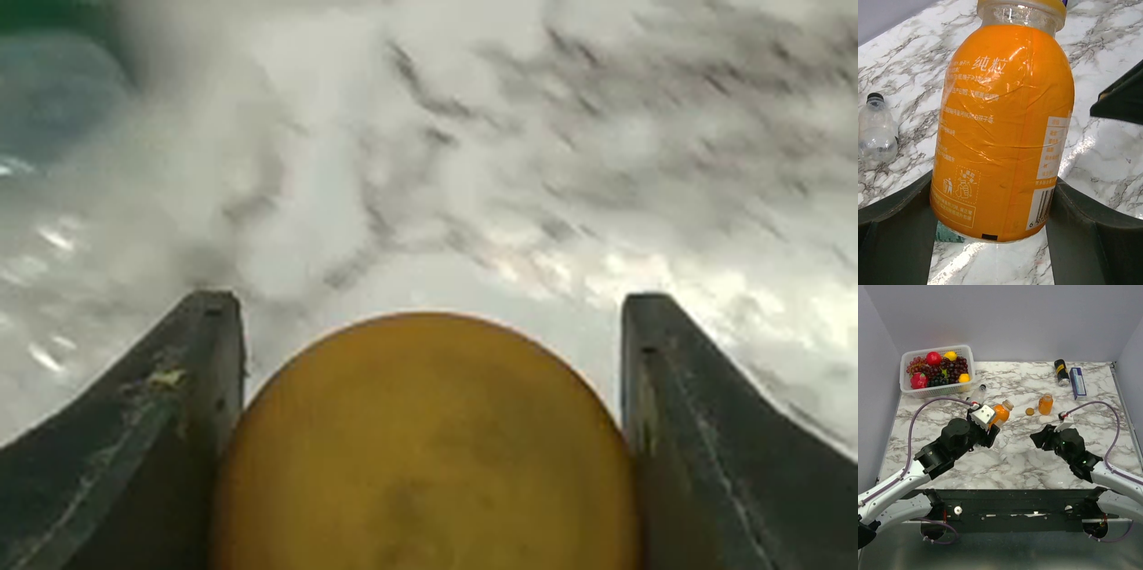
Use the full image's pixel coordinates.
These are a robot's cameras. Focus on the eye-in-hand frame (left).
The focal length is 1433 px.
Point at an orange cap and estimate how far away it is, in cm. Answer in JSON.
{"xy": [424, 538], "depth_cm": 11.9}
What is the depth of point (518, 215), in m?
0.30
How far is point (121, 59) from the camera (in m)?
0.35
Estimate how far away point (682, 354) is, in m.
0.12
